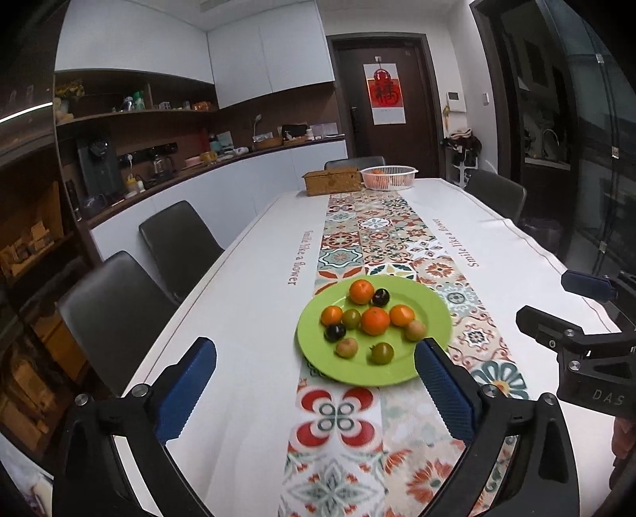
How far back from the lens is pixel x=142, y=169 (inches)? Number only.
47.9
depth from camera for pixel x=357, y=456
In inches, please. Number only.
7.4
Length of the straight line joining pixel x=173, y=245 and pixel x=357, y=456 (inches)? Number only.
41.4
Any idea how far pixel x=142, y=169 is from pixel x=318, y=107 (inches)? Number only.
60.9
Guess how far pixel x=415, y=384 is from the lens. In inches, please. Number only.
9.7
What depth would a depth sensor at the camera report for pixel x=382, y=135 (inches)? Number only.
82.1
How far is pixel x=197, y=272 to pixel x=415, y=384 (inches)? Number only.
40.7
